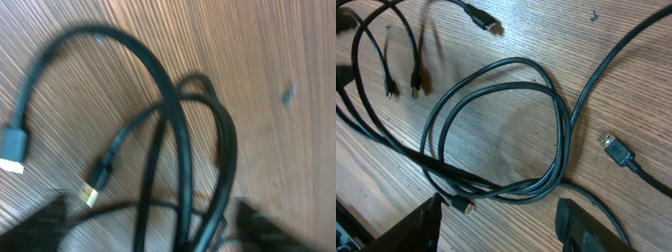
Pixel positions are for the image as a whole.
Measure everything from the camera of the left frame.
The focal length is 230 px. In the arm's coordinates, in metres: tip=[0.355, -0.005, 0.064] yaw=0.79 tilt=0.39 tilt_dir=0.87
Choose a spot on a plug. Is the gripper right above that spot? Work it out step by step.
Plug: pixel (14, 148)
Spot straight below the gripper: (111, 131)
Gap right in the image ≈ -0.060 m
Gap up in the image ≈ 0.001 m
Image right, in the arm's axes = (cos(yaw), sin(yaw)) = (cos(0.79), sin(0.79)) = (0.704, 0.710)
Image up, in the arm's axes = (-sin(yaw), cos(yaw)) = (-0.710, 0.704)
Move = gap right · image right + gap up · image up = -0.060 · (0.704, 0.710) + 0.001 · (-0.710, 0.704) = (-0.043, -0.042) m
New position = tip + move = (0.355, -0.005) + (-0.043, -0.042) = (0.312, -0.047) m
Length of the move = √((-0.043)² + (-0.042)²) = 0.060 m
Lined up (within 0.02 m)? 0.060 ≥ 0.02, so no
